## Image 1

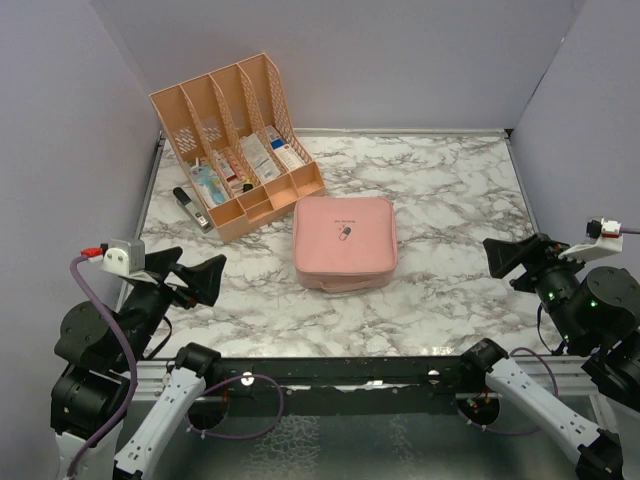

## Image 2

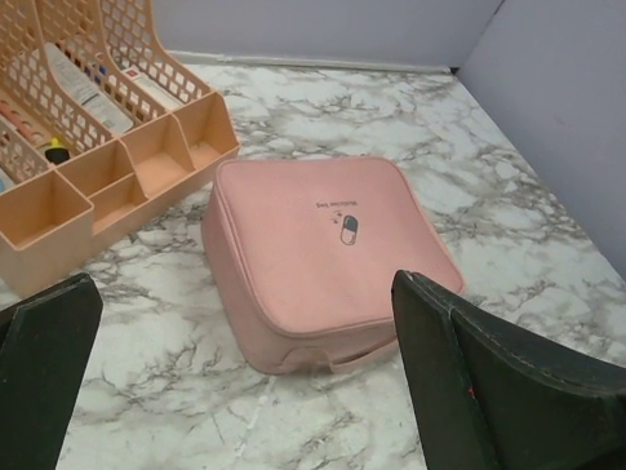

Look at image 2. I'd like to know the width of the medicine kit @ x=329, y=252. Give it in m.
0.260 m

